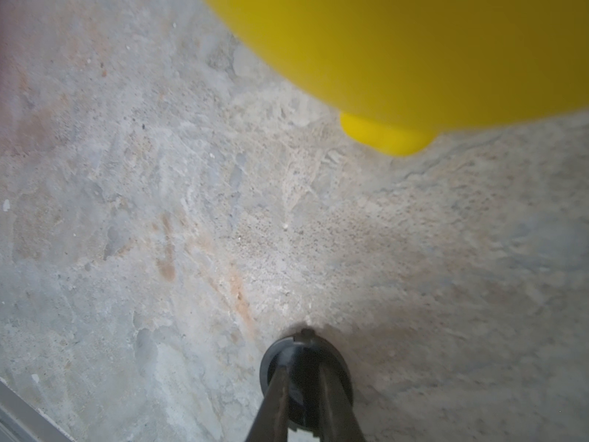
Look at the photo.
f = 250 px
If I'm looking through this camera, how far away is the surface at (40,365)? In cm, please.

17.5

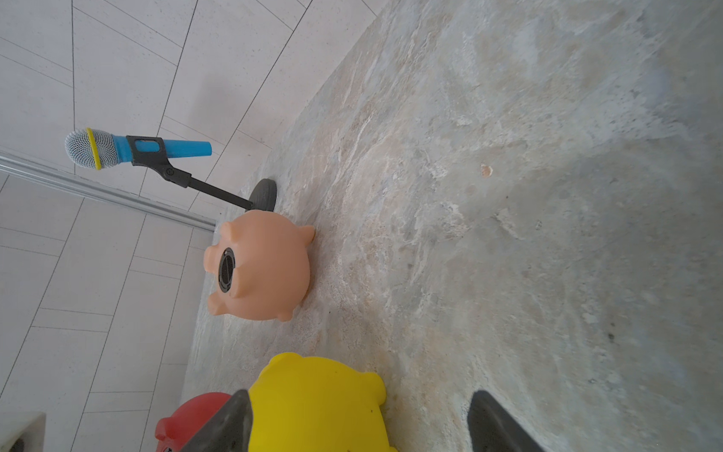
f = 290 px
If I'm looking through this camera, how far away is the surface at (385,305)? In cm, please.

24.6

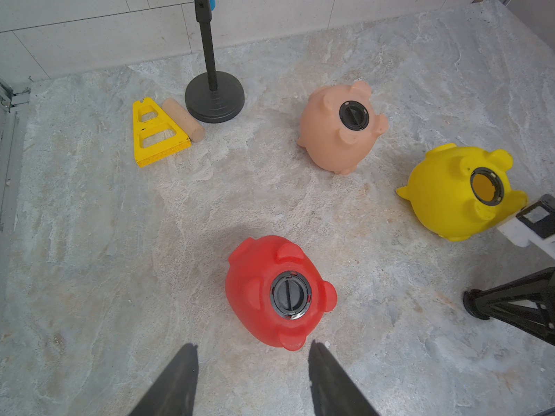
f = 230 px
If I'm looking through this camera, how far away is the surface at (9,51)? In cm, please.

39.2

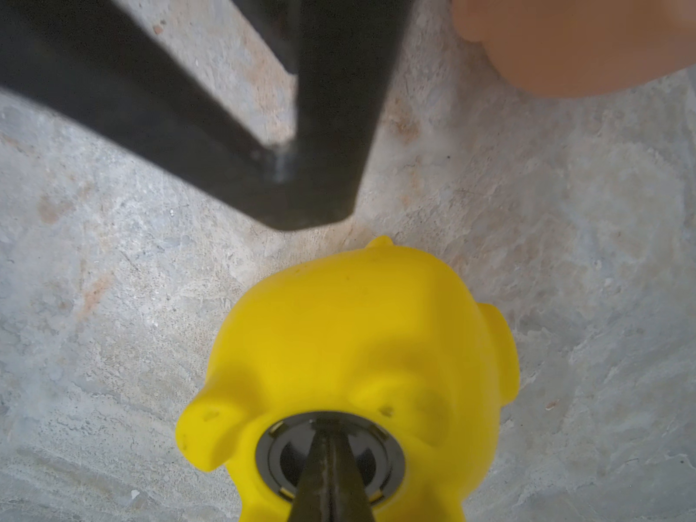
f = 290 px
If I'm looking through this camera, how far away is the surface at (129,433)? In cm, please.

16.7

